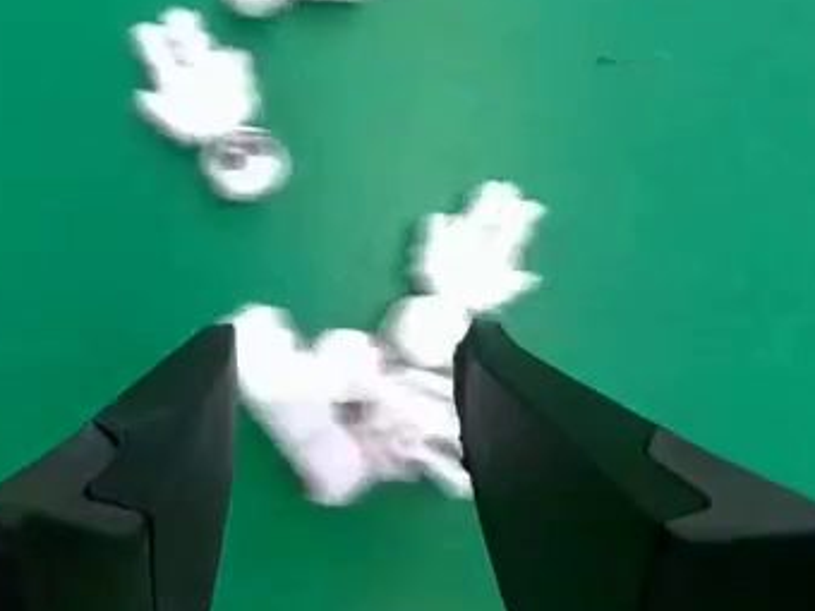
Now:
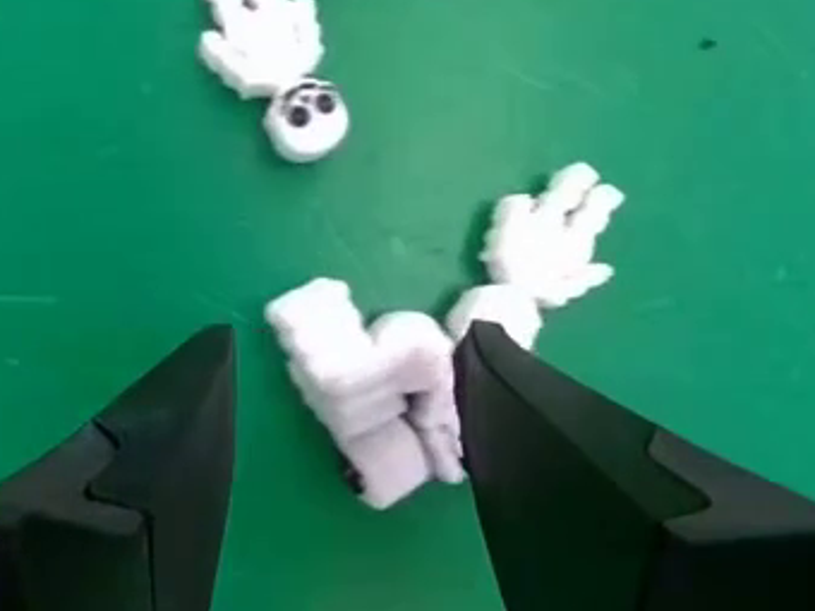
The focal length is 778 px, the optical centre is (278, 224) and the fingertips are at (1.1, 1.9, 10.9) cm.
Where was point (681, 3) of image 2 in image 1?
[586, 28]
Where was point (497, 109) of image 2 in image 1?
[420, 137]
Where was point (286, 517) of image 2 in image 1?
[244, 521]
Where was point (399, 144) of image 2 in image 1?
[332, 177]
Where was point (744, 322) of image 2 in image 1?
[668, 315]
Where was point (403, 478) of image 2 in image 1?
[346, 478]
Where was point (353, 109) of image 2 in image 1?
[289, 148]
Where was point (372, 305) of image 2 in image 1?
[313, 324]
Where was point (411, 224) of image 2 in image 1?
[345, 248]
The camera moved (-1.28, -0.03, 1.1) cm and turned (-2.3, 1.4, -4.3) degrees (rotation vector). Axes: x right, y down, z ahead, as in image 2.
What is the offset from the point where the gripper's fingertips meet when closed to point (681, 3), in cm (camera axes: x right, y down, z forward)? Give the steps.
Same point in image 1: (586, 28)
Lens distortion: small
With the camera's turn undone = (586, 28) rotated by (2.3, -1.4, 4.3) degrees = (582, 20)
Shift in x = 582 − 681 = -99 px
Pixels from centre = 582 − 278 = 304 px
Depth = (focal length × move right − pixels from centre × move ahead) ÷ shift = (778 × (-1.28) − 304 × 1.1) ÷ (-99) = (-995.84 − 334.4) ÷ (-99) = -1330.24 ÷ (-99) = 13.4 cm
Right of the camera = (x − centre x) × depth ÷ focal length = (681 − 278) × 13.4 ÷ 778 = 6.9 cm
Down from the camera = (y − centre y) × depth ÷ focal length = (3 − 224) × 13.4 ÷ 778 = -3.8 cm
Offset = (right, down, depth) − fingertips = (6.9, -3.8, 13.4) − (1.1, 1.9, 10.9) = (5.8, -5.7, 2.5) cm
Would closing now pinch that exact spot? no
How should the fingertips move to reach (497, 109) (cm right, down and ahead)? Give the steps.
Same point in image 1: (420, 137)
Lens distortion: small
With the camera's turn undone = (420, 137) rotated by (2.3, -1.4, 4.3) degrees = (408, 116)
Shift in x = 408 − 497 = -89 px
Pixels from centre = 408 − 278 = 130 px
Depth = (focal length × move right − pixels from centre × move ahead) ÷ shift = (778 × (-1.28) − 130 × 1.1) ÷ (-89) = (-995.84 − 143) ÷ (-89) = -1138.84 ÷ (-89) = 12.8 cm
Right of the camera = (x − centre x) × depth ÷ focal length = (497 − 278) × 12.8 ÷ 778 = 3.6 cm
Down from the camera = (y − centre y) × depth ÷ focal length = (109 − 224) × 12.8 ÷ 778 = -1.9 cm
Offset = (right, down, depth) − fingertips = (3.6, -1.9, 12.8) − (1.1, 1.9, 10.9) = (2.5, -3.8, 1.9) cm
Would closing now pinch that exact spot? no
